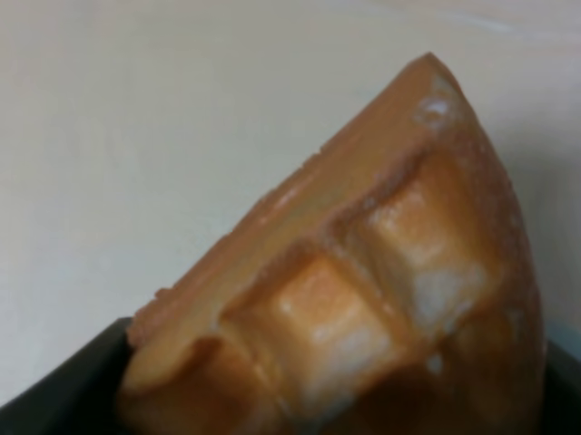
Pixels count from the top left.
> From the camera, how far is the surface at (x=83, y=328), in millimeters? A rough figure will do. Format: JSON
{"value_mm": 300}
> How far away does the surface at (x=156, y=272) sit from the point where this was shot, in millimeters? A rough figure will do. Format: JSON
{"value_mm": 298}
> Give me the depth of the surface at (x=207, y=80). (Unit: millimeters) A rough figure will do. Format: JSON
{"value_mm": 282}
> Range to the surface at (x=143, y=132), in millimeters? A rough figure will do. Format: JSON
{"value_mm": 286}
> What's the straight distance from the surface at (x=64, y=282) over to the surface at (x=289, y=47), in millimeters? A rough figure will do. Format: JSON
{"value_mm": 171}
